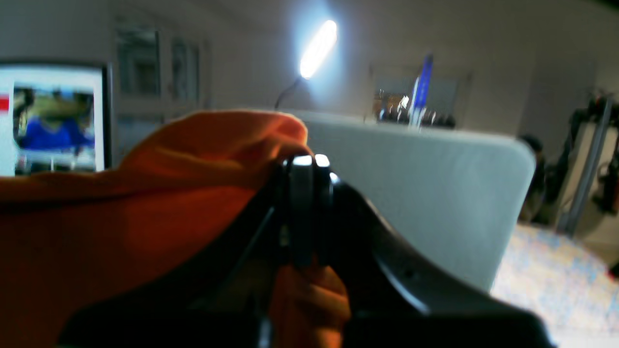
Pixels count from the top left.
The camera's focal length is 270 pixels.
Question: Work out which of the surface at <464, 231> and the surface at <560, 201> is closer to the camera.
Answer: surface at <464, 231>

Question: How much distance separates the camera from the surface at <598, 280> (inches)? Roughly is fine. Number only.
Answer: 33

Question: So is the surface at <562, 33> further from the camera than 20 inches, would you say? True or false?
Answer: True.

